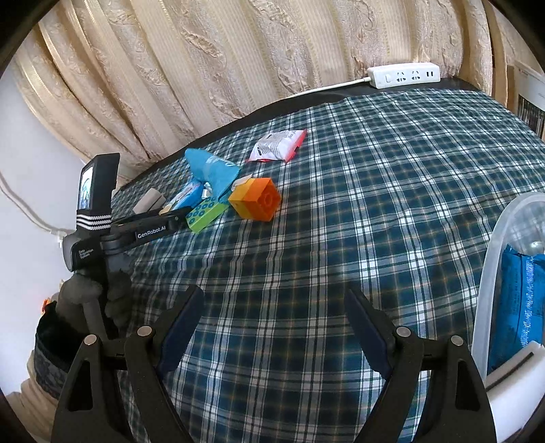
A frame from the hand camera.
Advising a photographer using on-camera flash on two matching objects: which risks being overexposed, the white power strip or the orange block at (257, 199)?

the orange block

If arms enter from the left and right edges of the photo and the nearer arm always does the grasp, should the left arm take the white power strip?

no

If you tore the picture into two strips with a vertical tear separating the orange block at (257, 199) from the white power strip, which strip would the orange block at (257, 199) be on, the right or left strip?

left

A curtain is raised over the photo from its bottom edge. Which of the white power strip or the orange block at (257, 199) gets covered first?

the orange block

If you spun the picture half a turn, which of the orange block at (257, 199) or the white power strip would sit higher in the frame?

the orange block

